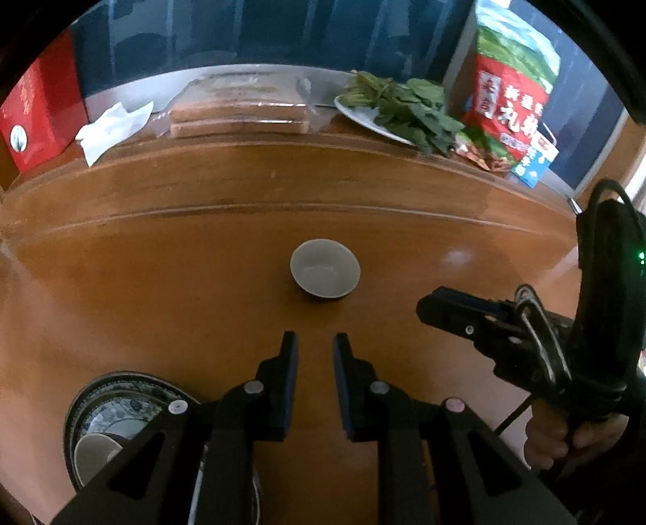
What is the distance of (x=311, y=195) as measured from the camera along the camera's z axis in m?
0.27

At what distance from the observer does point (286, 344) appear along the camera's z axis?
0.11 metres

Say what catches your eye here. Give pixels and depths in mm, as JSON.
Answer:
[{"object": "patterned plate", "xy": [121, 404], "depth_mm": 126}, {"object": "small white bowl", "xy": [325, 273], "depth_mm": 213}]

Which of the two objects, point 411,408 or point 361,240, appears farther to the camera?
point 361,240

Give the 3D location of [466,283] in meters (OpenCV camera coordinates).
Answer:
(0.196, 0.010, 0.273)

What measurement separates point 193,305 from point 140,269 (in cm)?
7.7

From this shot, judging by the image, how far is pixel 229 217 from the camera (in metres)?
0.26

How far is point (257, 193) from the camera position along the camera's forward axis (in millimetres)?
256

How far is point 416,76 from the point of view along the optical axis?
0.849 ft

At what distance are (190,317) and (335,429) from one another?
15.3cm

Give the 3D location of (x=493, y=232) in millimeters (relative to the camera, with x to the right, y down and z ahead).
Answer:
(320, -76, 351)

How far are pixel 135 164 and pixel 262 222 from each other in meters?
0.16

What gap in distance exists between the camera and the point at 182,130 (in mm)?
177

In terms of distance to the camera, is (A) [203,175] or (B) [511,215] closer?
(A) [203,175]

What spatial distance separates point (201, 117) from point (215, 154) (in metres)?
0.04

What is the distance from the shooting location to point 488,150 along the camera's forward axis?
243 mm

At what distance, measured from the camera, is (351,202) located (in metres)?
0.29

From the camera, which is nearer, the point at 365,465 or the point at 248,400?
the point at 248,400
